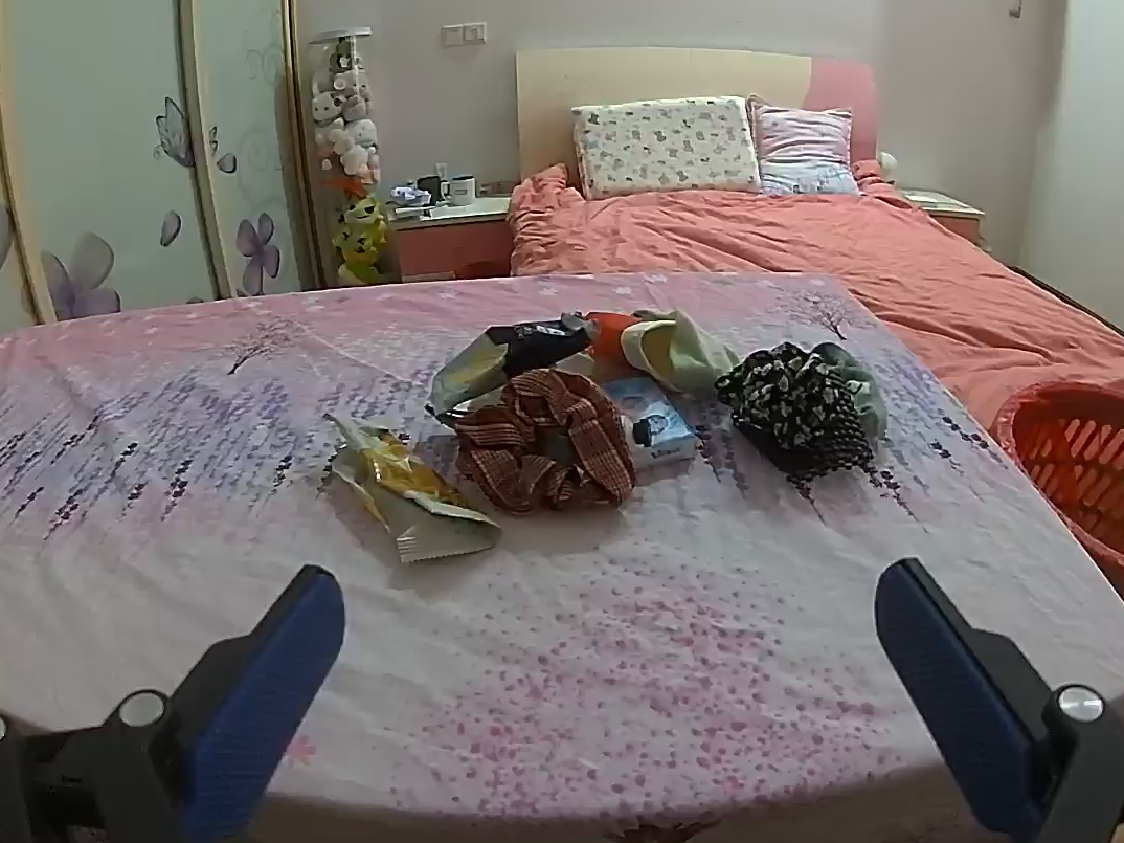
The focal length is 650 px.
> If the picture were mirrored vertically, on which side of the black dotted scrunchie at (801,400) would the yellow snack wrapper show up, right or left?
left
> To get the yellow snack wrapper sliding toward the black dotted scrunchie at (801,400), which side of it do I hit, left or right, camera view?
left
